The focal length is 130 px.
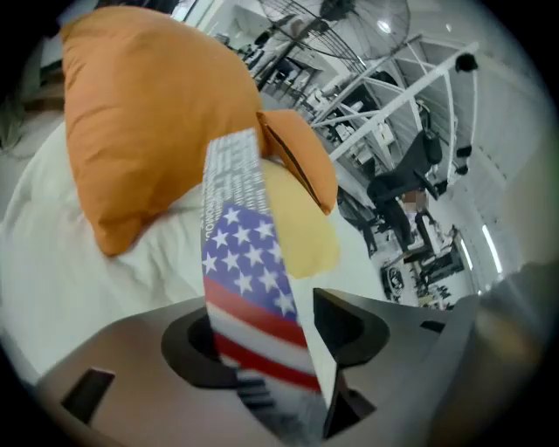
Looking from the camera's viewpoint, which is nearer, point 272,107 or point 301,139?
point 301,139

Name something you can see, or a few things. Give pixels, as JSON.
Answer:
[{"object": "book", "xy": [249, 254]}]

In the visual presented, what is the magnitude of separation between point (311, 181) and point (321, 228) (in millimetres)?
143

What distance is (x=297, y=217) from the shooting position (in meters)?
0.334

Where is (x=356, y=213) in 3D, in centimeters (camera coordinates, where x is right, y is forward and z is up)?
(74.4, 116.2, 10.9)

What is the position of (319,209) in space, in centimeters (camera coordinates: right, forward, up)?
(12.7, 40.9, 5.0)

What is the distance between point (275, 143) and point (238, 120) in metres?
0.139

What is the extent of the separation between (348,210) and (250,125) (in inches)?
47.50

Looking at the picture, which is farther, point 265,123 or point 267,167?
point 267,167

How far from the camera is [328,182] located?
1.317 ft

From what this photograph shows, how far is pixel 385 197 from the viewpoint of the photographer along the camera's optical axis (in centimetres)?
76.5

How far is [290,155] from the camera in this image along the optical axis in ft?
1.140

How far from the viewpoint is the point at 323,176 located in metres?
0.388

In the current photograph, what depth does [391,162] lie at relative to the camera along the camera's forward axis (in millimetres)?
953

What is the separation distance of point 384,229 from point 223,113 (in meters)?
1.226

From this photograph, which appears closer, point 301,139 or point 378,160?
point 301,139

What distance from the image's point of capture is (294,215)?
333 mm

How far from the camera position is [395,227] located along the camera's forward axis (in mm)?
742
